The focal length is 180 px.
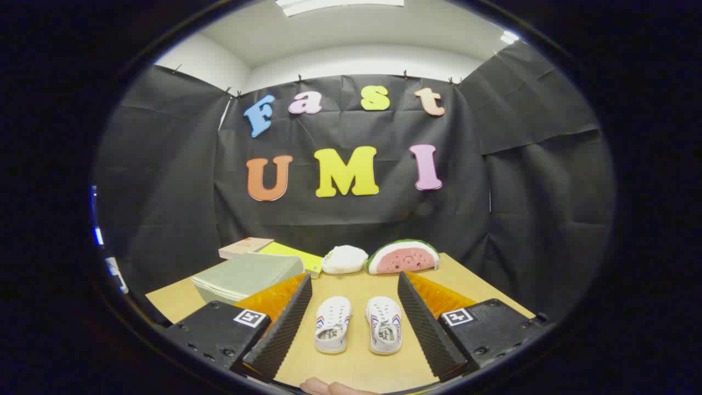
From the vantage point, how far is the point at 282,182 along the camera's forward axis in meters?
0.929

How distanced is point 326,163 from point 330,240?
47.2 cm

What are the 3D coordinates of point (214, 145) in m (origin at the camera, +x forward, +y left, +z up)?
(0.869, 0.996, 0.451)

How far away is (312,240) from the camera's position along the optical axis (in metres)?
0.925

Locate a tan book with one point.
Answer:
[244, 247]

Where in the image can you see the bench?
(359,367)

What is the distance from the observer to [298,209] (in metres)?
0.925

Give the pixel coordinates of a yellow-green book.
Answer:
[294, 255]

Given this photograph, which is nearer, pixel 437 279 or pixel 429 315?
pixel 429 315

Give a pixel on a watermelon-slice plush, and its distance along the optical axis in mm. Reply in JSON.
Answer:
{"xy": [404, 256], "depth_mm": 597}

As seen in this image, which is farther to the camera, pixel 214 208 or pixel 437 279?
pixel 214 208

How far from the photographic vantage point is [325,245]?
92.1 centimetres

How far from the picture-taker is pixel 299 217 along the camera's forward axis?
92.6 centimetres

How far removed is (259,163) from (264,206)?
296 mm

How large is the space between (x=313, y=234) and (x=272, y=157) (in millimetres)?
563

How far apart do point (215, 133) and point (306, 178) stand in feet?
2.782

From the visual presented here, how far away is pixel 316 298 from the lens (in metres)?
0.430

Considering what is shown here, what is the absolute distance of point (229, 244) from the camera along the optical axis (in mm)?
899

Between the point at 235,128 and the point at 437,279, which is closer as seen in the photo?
the point at 437,279

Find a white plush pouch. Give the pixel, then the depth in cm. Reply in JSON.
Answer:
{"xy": [344, 260], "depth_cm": 61.4}

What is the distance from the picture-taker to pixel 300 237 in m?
0.930

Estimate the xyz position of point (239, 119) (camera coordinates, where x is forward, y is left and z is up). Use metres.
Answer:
(0.910, 0.823, 0.670)
